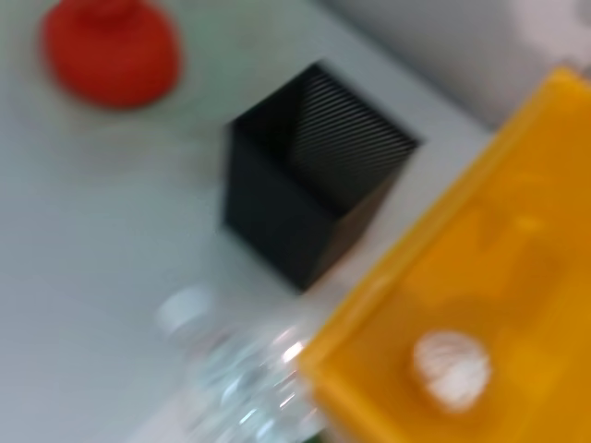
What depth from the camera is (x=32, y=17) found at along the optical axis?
0.415 metres

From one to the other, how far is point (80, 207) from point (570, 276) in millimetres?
340

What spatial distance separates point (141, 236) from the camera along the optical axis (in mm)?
351

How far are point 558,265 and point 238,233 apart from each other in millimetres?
233

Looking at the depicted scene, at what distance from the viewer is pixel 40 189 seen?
35.2cm

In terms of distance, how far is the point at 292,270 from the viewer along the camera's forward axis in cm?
35.1

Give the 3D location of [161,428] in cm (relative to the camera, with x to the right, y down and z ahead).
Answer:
(-7.6, 11.2, 30.6)

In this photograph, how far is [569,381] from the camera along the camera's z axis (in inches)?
14.50

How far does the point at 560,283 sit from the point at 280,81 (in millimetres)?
255

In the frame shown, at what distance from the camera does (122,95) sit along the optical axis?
0.378 meters

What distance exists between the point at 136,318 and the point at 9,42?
224mm

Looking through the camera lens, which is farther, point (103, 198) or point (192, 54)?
point (192, 54)

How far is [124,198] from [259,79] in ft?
0.465

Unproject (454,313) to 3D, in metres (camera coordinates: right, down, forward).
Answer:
(0.103, 0.061, 0.377)

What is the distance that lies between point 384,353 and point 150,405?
14.4cm

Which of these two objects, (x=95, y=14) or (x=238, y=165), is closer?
(x=238, y=165)

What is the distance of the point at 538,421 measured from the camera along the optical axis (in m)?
0.352

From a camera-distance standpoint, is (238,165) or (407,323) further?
(407,323)

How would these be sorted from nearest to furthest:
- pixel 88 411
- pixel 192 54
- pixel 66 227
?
pixel 88 411 < pixel 66 227 < pixel 192 54

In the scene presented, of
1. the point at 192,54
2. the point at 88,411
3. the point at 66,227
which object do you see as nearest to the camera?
the point at 88,411

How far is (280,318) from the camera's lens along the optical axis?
35.1 centimetres

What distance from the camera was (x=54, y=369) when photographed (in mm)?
304

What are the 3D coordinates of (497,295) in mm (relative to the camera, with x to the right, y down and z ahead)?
(135, 51, 389)
